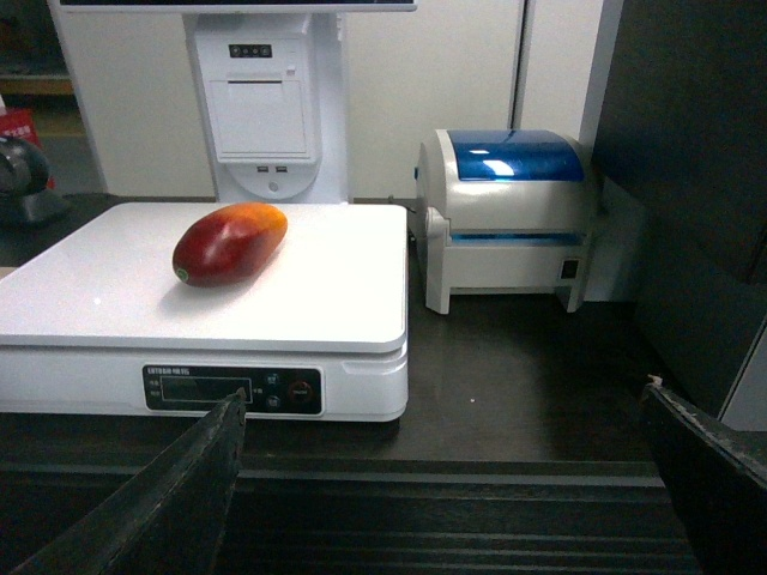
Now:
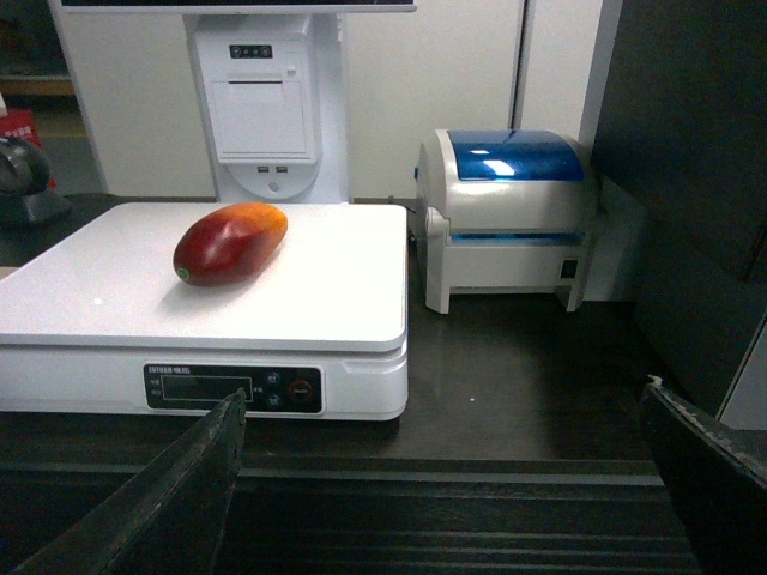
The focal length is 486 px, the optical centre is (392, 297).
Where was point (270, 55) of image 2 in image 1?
[269, 55]
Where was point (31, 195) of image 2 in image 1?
[30, 195]
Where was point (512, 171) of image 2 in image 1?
[512, 171]
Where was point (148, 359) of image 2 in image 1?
[146, 360]
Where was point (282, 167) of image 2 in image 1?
[281, 166]
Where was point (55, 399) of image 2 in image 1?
[54, 400]
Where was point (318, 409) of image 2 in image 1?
[317, 410]
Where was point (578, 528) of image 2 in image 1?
[578, 530]
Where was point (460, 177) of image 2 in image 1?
[460, 177]
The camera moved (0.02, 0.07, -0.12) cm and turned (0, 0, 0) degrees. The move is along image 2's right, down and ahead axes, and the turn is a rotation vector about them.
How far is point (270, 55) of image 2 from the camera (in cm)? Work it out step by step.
Same point in image 1: (269, 55)
Lens distortion: small
Without the rotation = (269, 55) rotated by (0, 0, 0) degrees = (269, 55)
Shift in x = 269 − 270 = -1 px, too small to triangulate
Estimated depth ≈ 54.1 cm
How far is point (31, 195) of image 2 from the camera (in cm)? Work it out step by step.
Same point in image 1: (30, 195)
Lens distortion: small
Without the rotation = (30, 195) rotated by (0, 0, 0) degrees = (30, 195)
Shift in x = 30 − 31 = -1 px, too small to triangulate
Estimated depth ≈ 74.8 cm
